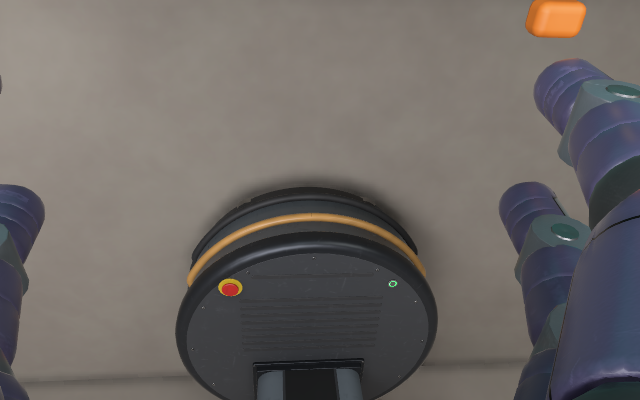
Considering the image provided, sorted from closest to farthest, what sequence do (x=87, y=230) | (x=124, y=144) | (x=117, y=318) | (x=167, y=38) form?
(x=167, y=38)
(x=124, y=144)
(x=87, y=230)
(x=117, y=318)

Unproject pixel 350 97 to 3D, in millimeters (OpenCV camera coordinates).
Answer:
(66, -221, 1022)

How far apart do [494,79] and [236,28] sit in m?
0.554

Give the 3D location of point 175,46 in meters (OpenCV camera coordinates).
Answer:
(-0.284, -0.302, 0.933)

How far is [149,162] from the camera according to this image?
3.515 feet

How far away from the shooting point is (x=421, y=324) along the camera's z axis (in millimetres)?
1062

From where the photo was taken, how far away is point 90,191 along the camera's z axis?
110.1cm

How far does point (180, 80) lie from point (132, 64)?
95 mm

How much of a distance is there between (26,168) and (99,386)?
0.760m

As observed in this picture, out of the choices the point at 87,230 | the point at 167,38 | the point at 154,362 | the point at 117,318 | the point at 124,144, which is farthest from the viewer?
the point at 154,362

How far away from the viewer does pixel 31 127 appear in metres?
1.003

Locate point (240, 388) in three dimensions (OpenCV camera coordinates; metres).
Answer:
(-0.191, 0.453, 1.140)

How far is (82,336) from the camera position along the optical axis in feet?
4.490

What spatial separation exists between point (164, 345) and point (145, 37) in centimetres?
90.9

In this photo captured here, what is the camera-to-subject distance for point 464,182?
1.171 metres

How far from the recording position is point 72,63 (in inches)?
36.84

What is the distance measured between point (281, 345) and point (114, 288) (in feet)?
1.703

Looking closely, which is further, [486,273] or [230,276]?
[486,273]

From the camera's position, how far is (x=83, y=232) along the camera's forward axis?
116.5cm

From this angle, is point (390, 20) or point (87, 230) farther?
point (87, 230)

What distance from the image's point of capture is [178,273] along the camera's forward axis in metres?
1.263

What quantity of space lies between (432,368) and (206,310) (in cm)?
90.5

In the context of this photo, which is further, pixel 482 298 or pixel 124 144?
pixel 482 298
